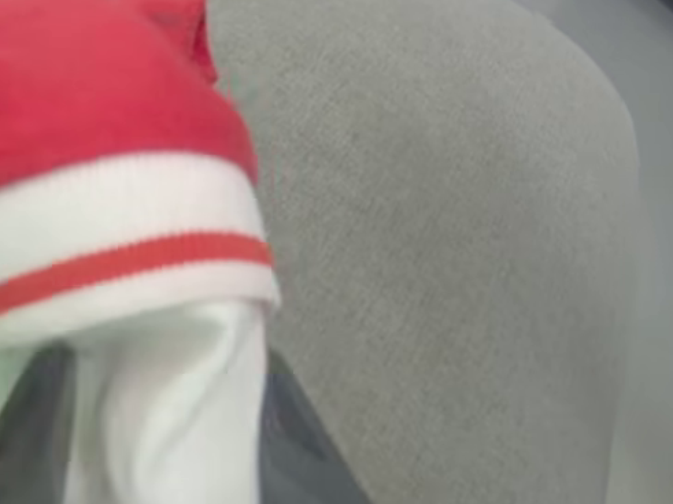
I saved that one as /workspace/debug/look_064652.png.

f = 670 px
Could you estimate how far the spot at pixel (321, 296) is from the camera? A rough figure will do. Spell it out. Twenty centimetres
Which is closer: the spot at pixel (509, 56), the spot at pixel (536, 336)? The spot at pixel (536, 336)
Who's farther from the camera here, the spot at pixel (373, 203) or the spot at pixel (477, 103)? The spot at pixel (477, 103)
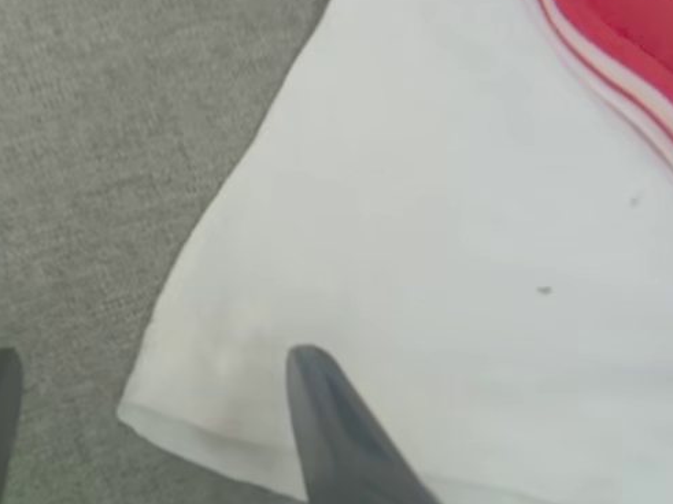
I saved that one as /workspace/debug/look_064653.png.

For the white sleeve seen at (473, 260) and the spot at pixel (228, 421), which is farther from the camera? The white sleeve seen at (473, 260)
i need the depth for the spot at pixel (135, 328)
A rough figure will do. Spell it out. Twelve centimetres
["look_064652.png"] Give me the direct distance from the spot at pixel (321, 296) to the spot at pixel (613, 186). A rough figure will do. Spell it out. Twenty centimetres
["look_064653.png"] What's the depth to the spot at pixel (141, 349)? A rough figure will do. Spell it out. Twelve centimetres
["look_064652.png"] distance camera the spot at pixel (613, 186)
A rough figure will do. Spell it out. Thirty-five centimetres
